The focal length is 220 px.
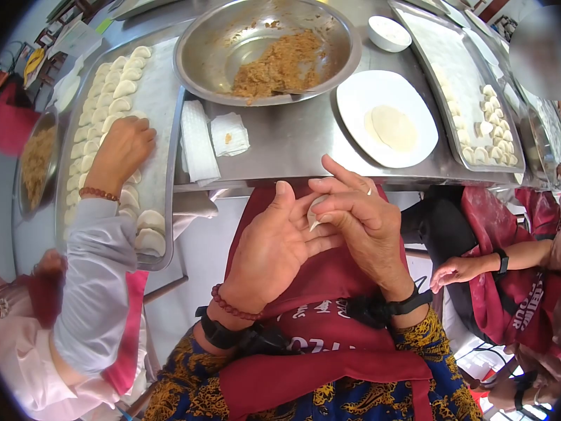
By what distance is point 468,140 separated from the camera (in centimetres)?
30.3

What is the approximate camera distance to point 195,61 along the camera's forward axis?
0.288m

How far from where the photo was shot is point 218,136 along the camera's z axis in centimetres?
30.0

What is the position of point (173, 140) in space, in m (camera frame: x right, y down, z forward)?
(-0.153, -0.100, 0.268)

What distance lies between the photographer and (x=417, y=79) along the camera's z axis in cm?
32.5

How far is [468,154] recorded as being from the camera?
11.31 inches

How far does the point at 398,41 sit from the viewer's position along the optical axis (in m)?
0.288

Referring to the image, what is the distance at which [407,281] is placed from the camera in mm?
220

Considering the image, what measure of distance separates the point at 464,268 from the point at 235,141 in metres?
0.542

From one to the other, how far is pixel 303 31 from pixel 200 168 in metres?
0.322

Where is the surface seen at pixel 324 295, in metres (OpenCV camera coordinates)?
(0.064, 0.125, 0.295)

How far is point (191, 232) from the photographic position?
882 millimetres

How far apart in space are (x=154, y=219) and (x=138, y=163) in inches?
3.35

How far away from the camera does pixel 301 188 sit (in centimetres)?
25.6

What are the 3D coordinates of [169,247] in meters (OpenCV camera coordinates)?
(-0.157, 0.052, 0.273)

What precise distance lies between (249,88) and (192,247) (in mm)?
754

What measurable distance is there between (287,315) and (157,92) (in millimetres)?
450
